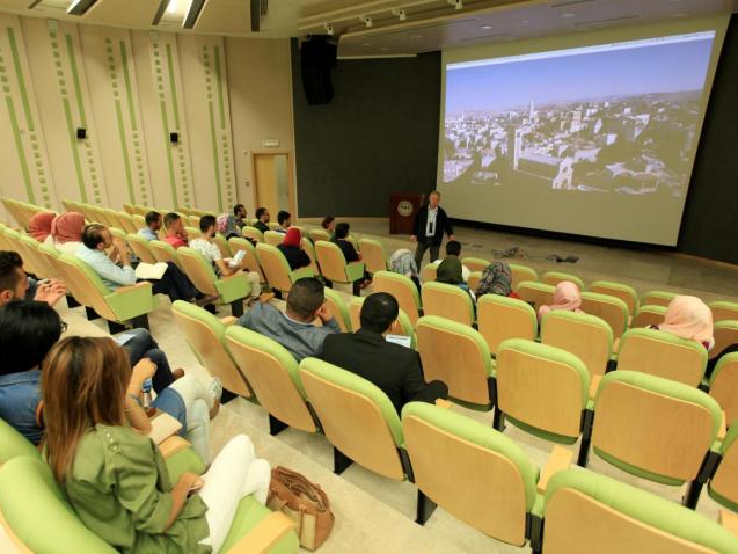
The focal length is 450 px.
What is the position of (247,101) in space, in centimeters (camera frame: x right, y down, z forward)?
(-315, -453, 1148)

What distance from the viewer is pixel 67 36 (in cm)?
906

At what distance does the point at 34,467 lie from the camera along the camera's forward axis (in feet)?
4.10

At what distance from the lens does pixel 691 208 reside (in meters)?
8.39

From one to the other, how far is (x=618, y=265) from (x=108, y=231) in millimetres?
7958

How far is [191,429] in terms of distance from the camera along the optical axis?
7.67 ft

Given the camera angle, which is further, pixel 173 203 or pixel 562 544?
pixel 173 203

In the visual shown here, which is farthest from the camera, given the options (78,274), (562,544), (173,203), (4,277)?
(173,203)

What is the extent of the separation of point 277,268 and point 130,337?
7.70ft

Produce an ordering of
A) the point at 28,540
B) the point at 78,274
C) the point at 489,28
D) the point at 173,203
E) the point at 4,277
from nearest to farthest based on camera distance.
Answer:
the point at 28,540, the point at 4,277, the point at 78,274, the point at 489,28, the point at 173,203

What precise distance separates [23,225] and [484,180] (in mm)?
9473

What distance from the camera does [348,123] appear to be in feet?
39.6

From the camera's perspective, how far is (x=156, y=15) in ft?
28.9

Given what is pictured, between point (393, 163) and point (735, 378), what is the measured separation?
10.4 metres

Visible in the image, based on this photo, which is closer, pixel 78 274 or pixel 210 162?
pixel 78 274

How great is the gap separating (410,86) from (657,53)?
17.9ft

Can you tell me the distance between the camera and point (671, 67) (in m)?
7.74

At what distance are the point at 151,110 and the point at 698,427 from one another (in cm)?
1152

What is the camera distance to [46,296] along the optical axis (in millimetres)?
2813

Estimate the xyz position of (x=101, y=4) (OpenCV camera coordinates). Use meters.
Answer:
(-4.76, -4.85, 7.82)

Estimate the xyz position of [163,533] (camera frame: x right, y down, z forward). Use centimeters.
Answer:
(-67, 83, 143)

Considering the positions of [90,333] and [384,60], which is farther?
[384,60]

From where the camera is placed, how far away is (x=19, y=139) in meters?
8.86
